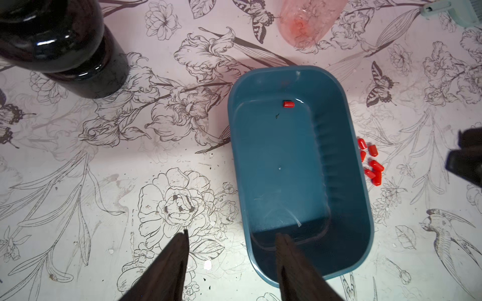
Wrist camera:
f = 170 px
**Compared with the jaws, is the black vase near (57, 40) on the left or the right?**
left

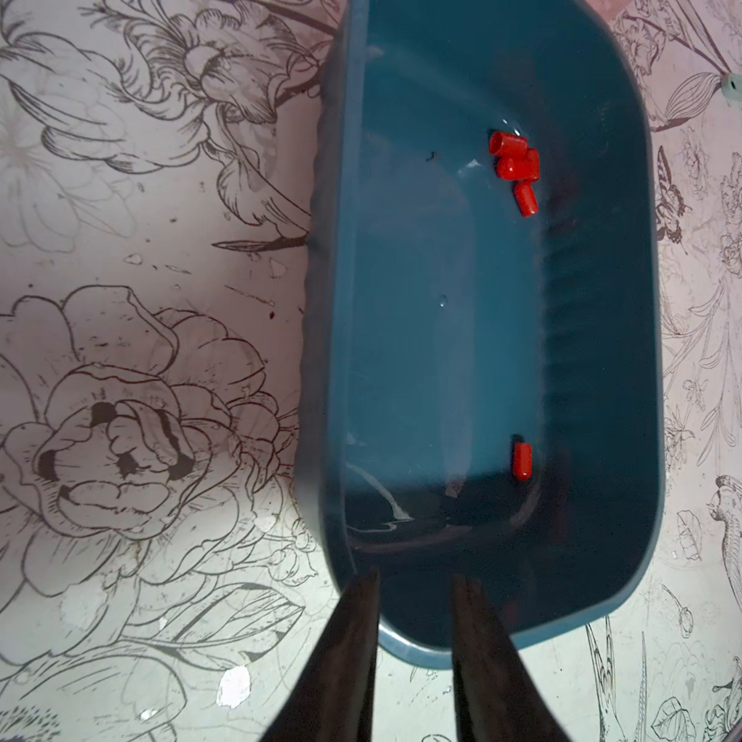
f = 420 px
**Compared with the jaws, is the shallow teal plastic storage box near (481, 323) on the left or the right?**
right

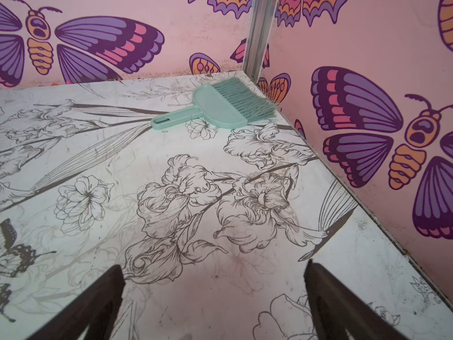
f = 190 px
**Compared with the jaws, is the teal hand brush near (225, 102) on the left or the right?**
right

